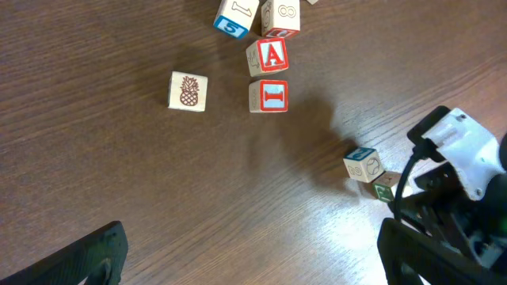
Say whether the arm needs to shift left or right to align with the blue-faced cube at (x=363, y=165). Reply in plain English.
To center on the blue-faced cube at (x=363, y=165), the arm must translate right.
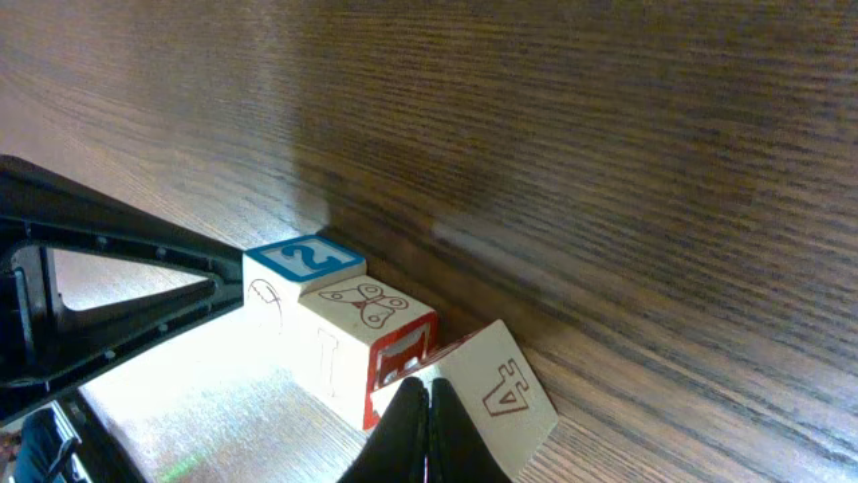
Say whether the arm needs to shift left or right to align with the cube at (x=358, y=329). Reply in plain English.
To center on the cube at (x=358, y=329), the arm must translate left.
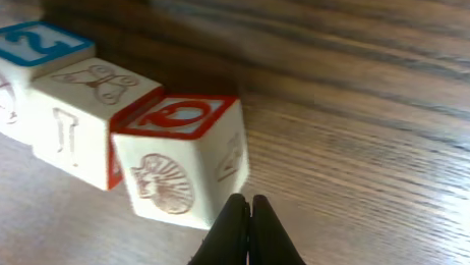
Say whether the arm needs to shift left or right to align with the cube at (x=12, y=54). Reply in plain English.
To center on the cube at (x=12, y=54), the arm must translate left.
